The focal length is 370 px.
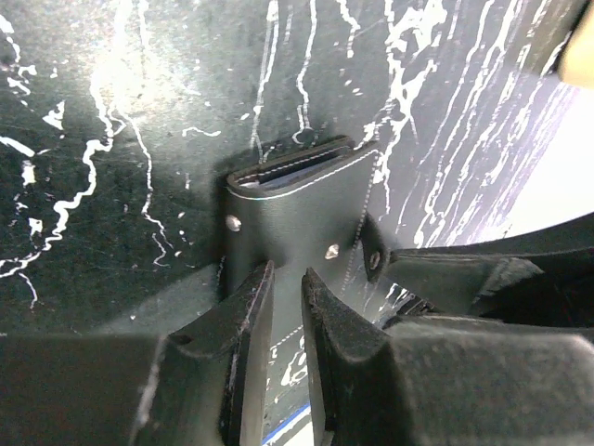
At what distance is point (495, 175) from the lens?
0.41 meters

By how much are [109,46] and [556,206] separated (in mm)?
726

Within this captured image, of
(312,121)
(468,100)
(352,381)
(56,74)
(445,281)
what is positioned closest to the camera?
(352,381)

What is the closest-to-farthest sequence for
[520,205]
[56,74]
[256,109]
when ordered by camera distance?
[56,74]
[256,109]
[520,205]

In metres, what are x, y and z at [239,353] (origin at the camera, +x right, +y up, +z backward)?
(-0.010, -0.025, -0.070)

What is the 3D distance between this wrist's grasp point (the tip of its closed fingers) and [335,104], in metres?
0.07

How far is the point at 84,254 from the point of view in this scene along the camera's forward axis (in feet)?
0.35

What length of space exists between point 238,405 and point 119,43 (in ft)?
0.28

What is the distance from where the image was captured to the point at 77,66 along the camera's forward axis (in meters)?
0.08

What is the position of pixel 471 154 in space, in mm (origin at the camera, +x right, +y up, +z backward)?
(156, 61, -312)

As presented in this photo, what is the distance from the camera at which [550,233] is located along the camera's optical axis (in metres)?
0.17

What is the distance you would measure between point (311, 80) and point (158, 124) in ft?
0.20

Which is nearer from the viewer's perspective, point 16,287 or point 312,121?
point 16,287

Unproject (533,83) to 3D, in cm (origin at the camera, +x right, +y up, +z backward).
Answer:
(22.3, 13.0, -33.0)

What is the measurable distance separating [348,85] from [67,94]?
10.5cm

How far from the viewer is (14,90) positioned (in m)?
0.08

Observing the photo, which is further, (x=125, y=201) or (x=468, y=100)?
(x=468, y=100)

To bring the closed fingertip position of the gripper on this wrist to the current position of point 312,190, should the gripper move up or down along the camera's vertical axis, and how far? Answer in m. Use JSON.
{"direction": "up", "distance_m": 0.032}

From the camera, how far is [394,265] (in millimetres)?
181

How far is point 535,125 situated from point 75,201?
0.49 m

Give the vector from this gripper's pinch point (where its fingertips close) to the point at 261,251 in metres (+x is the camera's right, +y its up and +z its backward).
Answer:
(-0.009, 0.009, 0.008)

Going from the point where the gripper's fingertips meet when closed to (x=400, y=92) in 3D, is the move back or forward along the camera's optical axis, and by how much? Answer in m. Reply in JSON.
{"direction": "forward", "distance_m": 0.032}

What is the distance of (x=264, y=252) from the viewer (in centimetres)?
14.2

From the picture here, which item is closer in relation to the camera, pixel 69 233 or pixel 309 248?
pixel 69 233

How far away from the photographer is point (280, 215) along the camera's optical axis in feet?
0.44

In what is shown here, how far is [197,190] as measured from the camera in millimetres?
125
